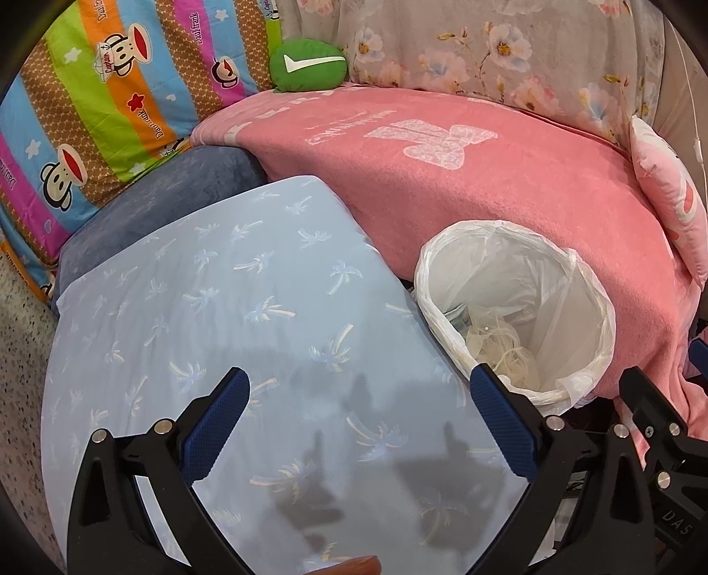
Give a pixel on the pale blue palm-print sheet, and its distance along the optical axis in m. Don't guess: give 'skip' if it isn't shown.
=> (199,310), 0.30m
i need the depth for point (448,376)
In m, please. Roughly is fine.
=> 0.23m.
